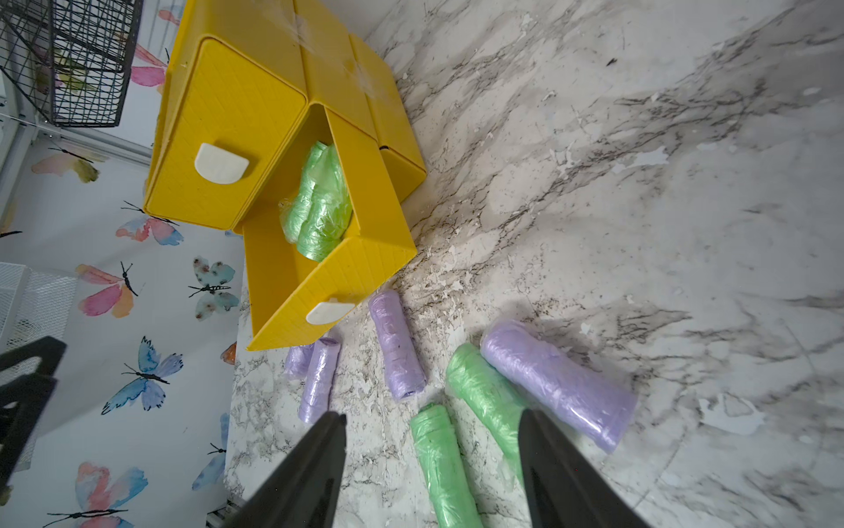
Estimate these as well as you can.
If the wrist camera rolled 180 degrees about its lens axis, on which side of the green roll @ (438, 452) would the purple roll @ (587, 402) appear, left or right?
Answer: left
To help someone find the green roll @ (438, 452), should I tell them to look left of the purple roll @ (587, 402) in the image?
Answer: yes
